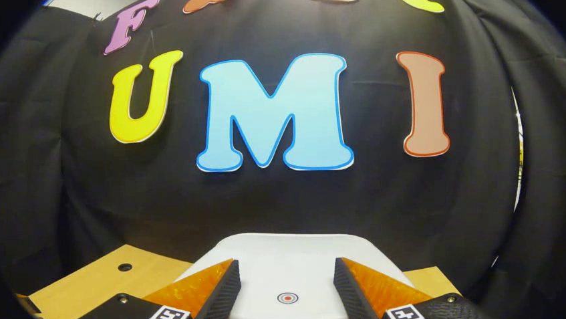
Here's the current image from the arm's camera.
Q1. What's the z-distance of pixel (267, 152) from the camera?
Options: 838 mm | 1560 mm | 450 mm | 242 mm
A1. 450 mm

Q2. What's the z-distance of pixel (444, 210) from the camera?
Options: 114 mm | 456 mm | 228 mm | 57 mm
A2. 456 mm

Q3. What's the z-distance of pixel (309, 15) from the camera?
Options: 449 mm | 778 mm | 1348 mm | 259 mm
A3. 449 mm

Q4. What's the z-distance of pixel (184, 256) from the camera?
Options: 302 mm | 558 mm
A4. 558 mm

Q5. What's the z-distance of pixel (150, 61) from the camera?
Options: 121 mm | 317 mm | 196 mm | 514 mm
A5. 514 mm

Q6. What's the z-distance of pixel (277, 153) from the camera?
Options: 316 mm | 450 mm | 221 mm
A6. 450 mm

